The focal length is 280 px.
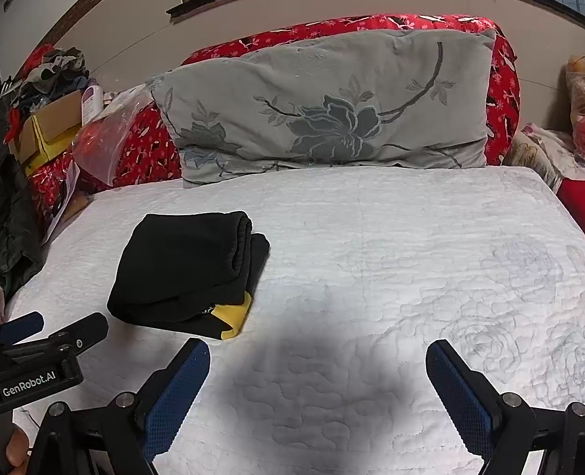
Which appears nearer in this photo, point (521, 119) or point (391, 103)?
point (391, 103)

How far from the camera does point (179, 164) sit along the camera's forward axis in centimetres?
70.8

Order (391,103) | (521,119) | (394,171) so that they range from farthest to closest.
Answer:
1. (521,119)
2. (394,171)
3. (391,103)

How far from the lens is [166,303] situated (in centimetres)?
27.1

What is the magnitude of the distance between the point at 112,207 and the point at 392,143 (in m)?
0.700

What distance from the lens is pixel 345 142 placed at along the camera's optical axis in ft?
1.623

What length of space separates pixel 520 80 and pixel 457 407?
99.4 centimetres

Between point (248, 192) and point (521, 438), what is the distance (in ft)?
1.651

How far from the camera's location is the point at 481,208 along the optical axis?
1.143 feet

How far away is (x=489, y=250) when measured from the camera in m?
0.286

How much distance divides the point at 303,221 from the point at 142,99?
66.2 cm

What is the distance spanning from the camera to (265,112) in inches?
19.01

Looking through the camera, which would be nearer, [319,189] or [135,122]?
[319,189]

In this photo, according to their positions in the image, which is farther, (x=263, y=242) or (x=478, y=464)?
(x=263, y=242)

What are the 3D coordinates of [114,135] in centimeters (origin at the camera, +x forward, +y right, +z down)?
(69.5, -55.3, -32.5)

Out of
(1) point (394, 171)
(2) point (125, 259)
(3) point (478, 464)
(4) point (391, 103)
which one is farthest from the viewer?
(1) point (394, 171)

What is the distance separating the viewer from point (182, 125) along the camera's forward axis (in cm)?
52.6

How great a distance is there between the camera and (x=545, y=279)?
0.228m

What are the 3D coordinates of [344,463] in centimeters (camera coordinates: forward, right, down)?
(16.1, 3.6, 17.5)

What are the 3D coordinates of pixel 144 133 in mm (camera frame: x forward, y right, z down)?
(675, -422, -302)

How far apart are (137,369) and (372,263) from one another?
1.003 ft

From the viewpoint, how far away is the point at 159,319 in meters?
0.274

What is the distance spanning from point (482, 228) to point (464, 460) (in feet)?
0.962
